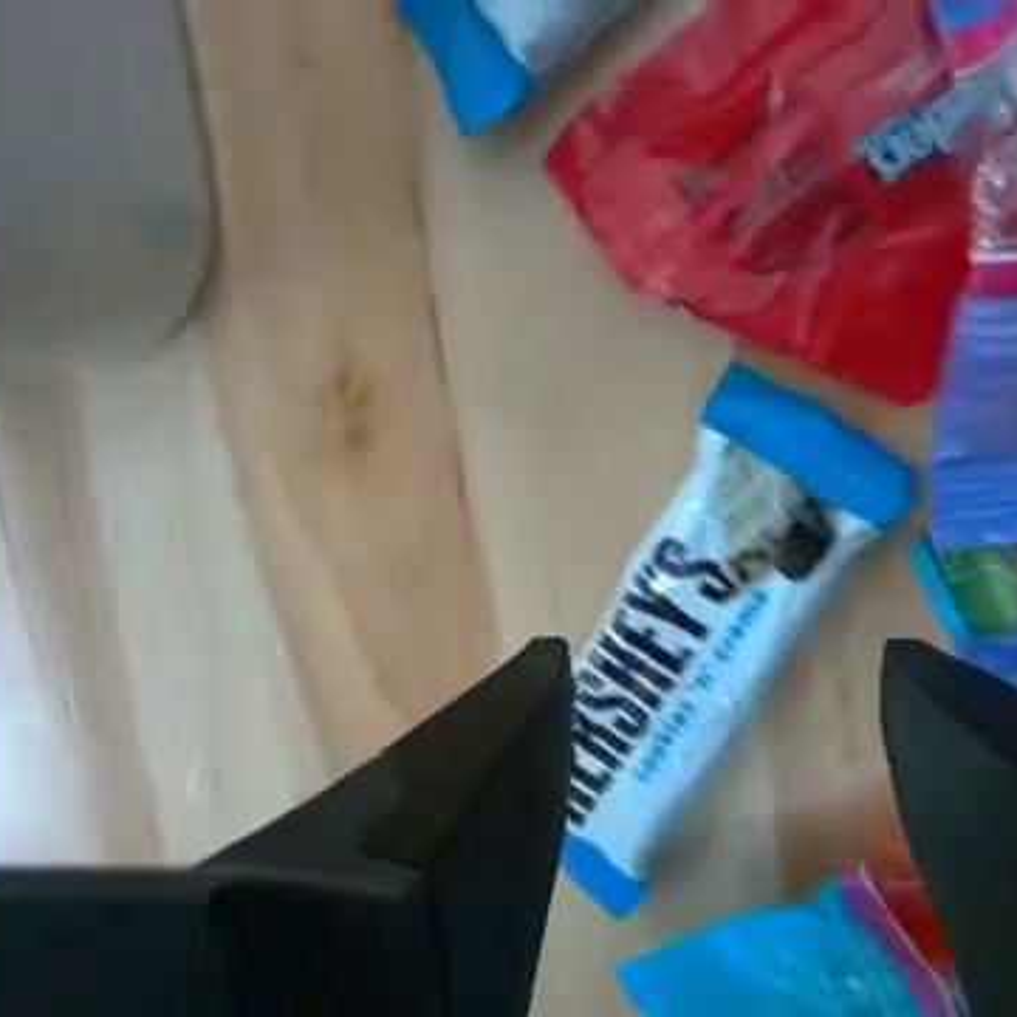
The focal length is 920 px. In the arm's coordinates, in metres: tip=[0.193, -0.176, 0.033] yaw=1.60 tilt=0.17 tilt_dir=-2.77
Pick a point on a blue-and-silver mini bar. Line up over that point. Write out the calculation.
Blue-and-silver mini bar: pixel (707, 628)
Going straight down, the gripper lands at: (725, 600)
Gap right in the image ≈ -0.002 m
Gap up in the image ≈ -0.004 m
Image right, in the arm's axes = (cos(yaw), sin(yaw)) = (cos(1.60), sin(1.60)) = (-0.029, 1.000)
Image up, in the arm's axes = (-sin(yaw), cos(yaw)) = (-1.000, -0.029)
Move = gap right * image right + gap up * image up = -0.002 * (-0.029, 1.000) + (-0.004) * (-1.000, -0.029) = (0.004, -0.002) m
New position = tip + move = (0.193, -0.176) + (0.004, -0.002) = (0.197, -0.178) m
Distance to move = sqrt(0.004^2 + (-0.002)^2) = 0.004 m
Already lined up (within 0.02 m)? 0.004 < 0.02, so yes
